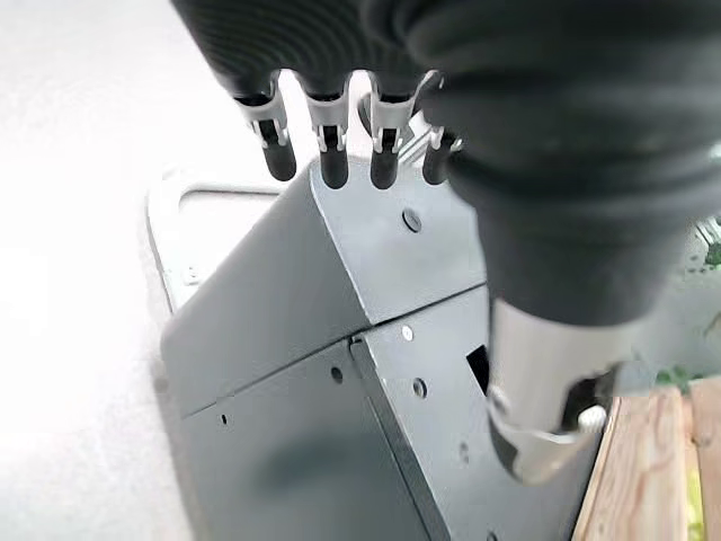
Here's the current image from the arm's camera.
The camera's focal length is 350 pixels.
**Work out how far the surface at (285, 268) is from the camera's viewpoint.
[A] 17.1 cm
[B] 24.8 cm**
B

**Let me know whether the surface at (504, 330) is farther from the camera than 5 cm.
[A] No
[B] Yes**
B

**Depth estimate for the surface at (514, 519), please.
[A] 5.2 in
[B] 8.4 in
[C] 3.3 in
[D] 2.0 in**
B

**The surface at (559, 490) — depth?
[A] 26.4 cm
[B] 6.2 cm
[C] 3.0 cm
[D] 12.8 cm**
A

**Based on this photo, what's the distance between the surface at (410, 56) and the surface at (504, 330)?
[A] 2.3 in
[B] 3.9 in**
A

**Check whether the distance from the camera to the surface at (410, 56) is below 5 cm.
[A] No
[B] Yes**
A

